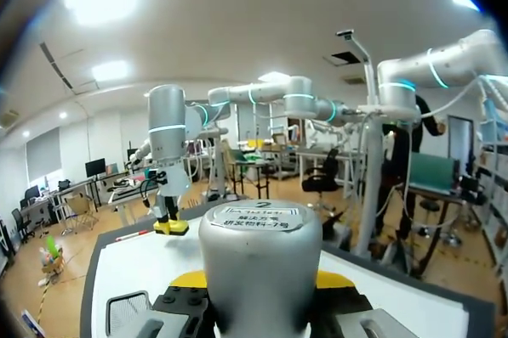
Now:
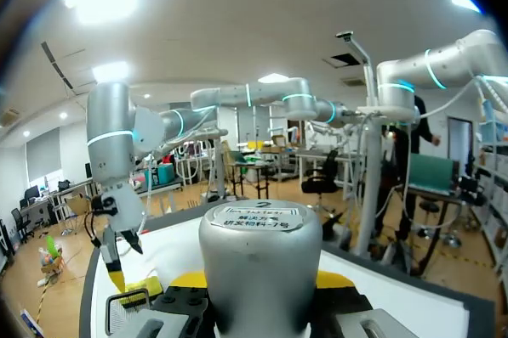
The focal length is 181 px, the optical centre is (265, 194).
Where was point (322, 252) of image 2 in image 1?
[322, 252]
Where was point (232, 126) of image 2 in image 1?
[232, 124]
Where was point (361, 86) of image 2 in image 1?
[361, 84]
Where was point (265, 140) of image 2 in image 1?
[265, 138]
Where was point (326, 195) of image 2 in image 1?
[326, 194]
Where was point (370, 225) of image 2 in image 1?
[371, 224]
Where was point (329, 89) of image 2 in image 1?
[329, 87]
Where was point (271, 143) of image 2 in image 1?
[271, 142]
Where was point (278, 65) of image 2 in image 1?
[278, 63]
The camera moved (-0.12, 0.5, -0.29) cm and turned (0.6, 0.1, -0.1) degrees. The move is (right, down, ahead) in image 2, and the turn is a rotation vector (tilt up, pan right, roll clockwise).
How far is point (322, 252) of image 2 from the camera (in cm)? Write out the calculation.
Same point in image 1: (322, 252)
Lens distortion: too large to triangulate
Estimated depth ≈ 43.3 cm
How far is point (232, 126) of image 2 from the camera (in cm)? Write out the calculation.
Same point in image 1: (232, 124)
Lens distortion: small
Corrected for the turn = (232, 124) rotated by (-0.6, -0.1, 0.1) degrees = (232, 126)
Parallax in x = 232 - 232 = 0 px, too small to triangulate
Estimated depth ≈ 480.1 cm
